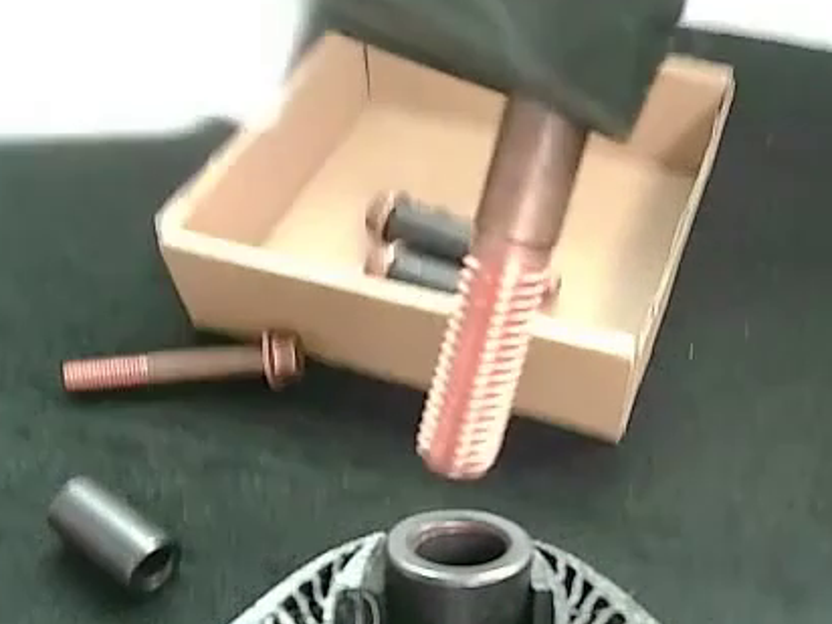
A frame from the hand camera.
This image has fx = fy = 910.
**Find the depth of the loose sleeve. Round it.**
10 inches

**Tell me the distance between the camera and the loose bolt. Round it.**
12 inches

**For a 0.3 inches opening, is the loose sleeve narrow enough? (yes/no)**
no

